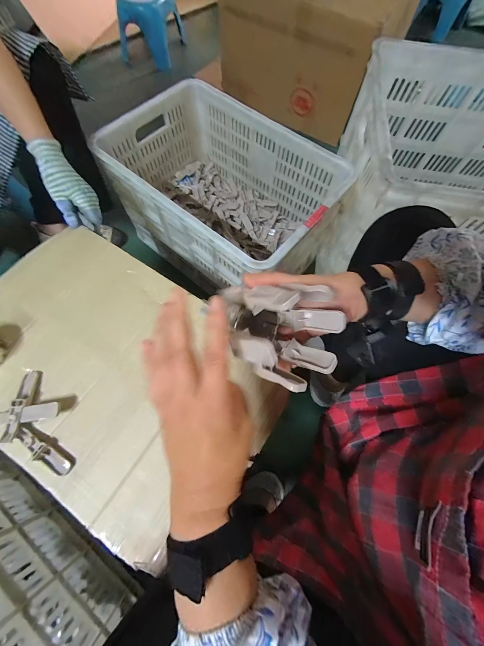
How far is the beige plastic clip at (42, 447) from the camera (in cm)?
34.3
